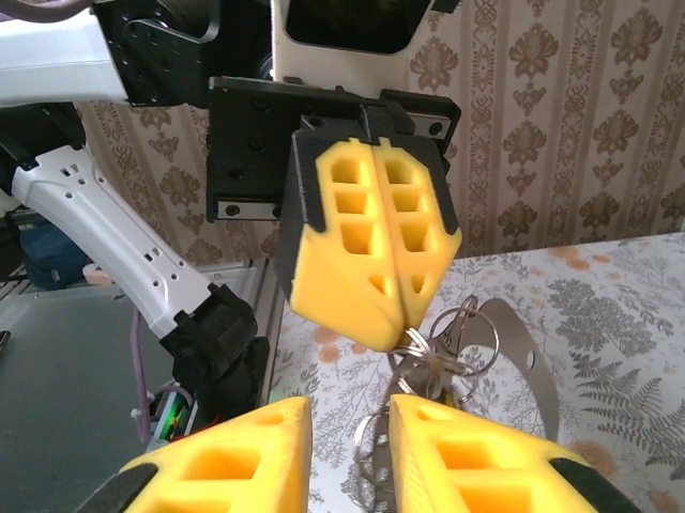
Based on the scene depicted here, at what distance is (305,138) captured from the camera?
13.1 centimetres

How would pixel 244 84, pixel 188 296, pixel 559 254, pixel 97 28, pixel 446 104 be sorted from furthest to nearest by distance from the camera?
pixel 559 254 → pixel 188 296 → pixel 97 28 → pixel 446 104 → pixel 244 84

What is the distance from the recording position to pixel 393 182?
142 millimetres

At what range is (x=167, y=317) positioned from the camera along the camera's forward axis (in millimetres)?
391

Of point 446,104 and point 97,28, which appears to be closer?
point 446,104

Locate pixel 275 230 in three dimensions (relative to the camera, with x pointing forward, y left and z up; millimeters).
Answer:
(739, 123, 46)

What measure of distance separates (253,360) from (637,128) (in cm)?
67.7

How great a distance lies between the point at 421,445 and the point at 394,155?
9.5 cm

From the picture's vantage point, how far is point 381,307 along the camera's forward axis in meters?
0.112

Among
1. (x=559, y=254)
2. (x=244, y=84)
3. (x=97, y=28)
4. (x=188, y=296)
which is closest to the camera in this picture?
(x=244, y=84)

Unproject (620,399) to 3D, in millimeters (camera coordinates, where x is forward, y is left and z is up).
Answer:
(433, -288, -150)

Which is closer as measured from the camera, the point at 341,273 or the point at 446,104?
the point at 341,273

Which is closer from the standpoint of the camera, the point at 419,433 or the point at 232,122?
the point at 419,433

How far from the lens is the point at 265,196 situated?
0.567 feet

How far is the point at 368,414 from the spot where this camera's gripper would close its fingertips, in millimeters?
394

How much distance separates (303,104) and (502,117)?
0.581m

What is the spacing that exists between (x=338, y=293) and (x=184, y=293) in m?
0.327

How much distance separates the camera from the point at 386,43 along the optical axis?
0.477ft

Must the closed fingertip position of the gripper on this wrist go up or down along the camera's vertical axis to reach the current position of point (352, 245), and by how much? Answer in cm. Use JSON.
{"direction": "up", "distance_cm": 3.9}

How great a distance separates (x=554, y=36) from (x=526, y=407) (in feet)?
1.645

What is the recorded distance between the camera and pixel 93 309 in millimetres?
701

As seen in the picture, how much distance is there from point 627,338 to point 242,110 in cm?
54.2

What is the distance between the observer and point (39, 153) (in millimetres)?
357

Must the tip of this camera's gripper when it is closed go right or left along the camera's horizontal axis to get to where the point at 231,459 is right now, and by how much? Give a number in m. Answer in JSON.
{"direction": "left", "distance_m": 0.021}

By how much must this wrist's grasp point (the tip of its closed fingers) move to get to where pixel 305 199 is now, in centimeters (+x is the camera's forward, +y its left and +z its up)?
(2.7, 1.3, 5.2)

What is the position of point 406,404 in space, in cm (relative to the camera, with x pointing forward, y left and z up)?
(8.3, -1.2, -3.0)

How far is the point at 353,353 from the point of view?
0.541 meters
